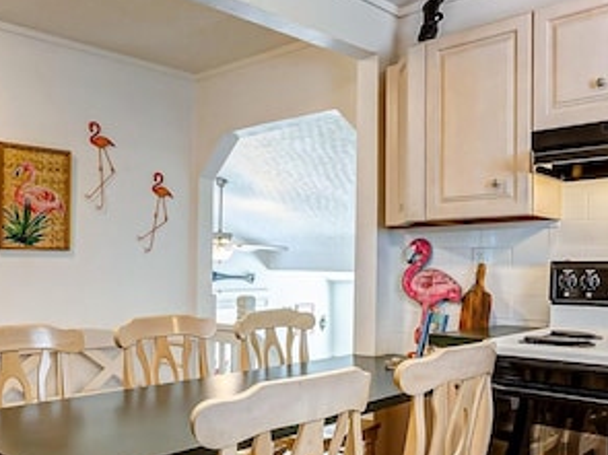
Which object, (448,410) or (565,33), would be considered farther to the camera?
(565,33)

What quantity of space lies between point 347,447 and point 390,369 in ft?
3.43

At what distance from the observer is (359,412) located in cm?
139

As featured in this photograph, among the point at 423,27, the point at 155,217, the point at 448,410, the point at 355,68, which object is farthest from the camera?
the point at 155,217

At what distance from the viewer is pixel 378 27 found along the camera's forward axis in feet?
9.90

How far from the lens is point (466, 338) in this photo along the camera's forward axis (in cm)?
228

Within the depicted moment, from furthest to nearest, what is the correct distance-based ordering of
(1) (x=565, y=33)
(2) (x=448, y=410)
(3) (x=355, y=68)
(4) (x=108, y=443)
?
(3) (x=355, y=68)
(1) (x=565, y=33)
(2) (x=448, y=410)
(4) (x=108, y=443)

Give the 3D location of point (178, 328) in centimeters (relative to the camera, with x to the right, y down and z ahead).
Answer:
(-49, 40, 251)

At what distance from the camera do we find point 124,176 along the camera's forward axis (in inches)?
154

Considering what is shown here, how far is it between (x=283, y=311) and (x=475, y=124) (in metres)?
1.07

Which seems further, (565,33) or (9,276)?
(9,276)

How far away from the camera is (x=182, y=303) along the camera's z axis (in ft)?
13.6

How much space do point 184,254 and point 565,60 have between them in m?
2.61

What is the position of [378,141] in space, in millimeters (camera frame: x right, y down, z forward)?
(330, -375, 2970)

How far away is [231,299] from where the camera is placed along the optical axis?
7.34m

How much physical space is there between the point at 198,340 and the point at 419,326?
100 centimetres

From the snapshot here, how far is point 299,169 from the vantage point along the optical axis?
18.5 feet

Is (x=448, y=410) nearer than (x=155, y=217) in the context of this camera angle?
Yes

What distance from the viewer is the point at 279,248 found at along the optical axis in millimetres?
7660

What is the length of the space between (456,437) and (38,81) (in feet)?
9.54

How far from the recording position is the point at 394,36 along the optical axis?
10.2ft

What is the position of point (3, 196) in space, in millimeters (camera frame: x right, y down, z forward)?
(-1559, -150, 3399)

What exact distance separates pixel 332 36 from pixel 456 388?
1616 mm
